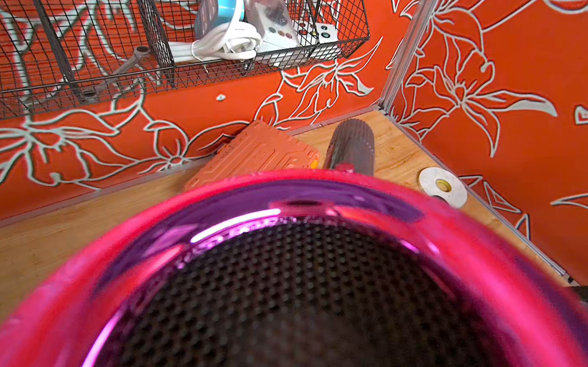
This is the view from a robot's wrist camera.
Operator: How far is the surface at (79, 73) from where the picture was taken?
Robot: 431 mm
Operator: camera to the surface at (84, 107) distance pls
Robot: 464 mm
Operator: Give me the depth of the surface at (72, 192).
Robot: 549 mm
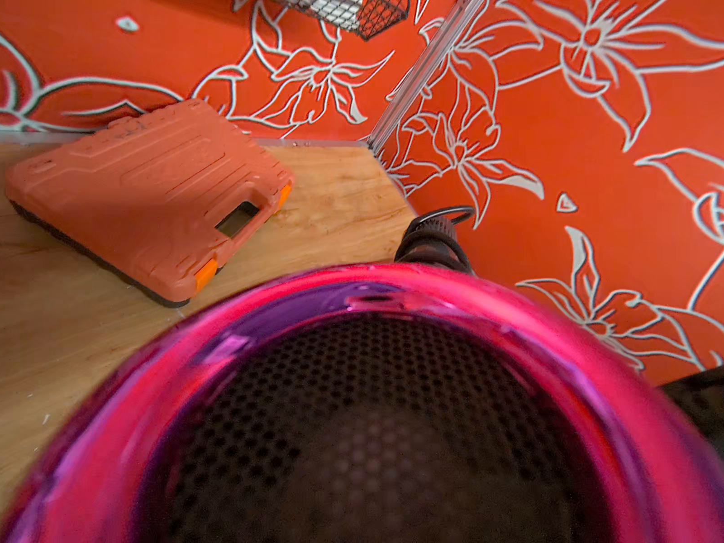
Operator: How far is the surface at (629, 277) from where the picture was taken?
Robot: 586 mm
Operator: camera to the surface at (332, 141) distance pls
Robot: 724 mm
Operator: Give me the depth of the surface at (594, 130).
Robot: 562 mm
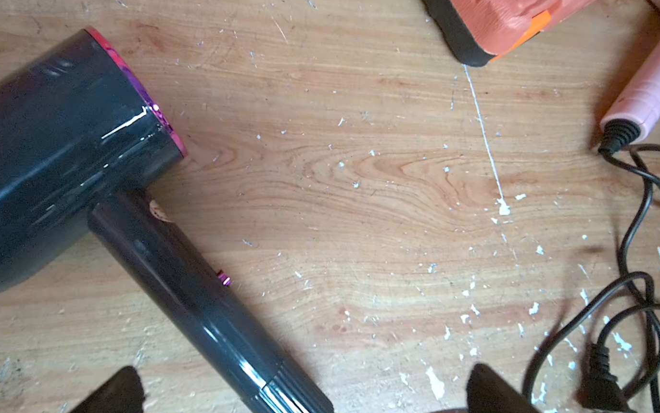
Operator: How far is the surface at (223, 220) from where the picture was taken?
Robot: 208 mm
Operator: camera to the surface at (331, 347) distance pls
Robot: 217 mm
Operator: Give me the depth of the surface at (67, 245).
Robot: 148 mm
